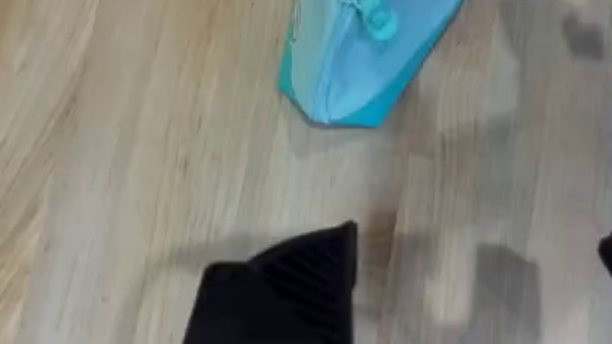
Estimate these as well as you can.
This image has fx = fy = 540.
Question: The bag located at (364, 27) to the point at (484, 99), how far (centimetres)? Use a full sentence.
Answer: From the bag located at (364, 27) to the point at (484, 99) it is 12 centimetres.

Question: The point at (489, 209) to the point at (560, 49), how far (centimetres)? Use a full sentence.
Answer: From the point at (489, 209) to the point at (560, 49) it is 13 centimetres.

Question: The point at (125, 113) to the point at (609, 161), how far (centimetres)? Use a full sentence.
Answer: From the point at (125, 113) to the point at (609, 161) it is 33 centimetres.

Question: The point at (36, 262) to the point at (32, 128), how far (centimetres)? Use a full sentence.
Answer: From the point at (36, 262) to the point at (32, 128) it is 9 centimetres.

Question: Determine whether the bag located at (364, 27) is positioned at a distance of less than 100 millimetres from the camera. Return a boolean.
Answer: false

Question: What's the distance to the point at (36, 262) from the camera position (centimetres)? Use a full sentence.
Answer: Relative to the camera, the point at (36, 262) sits at a depth of 37 centimetres.

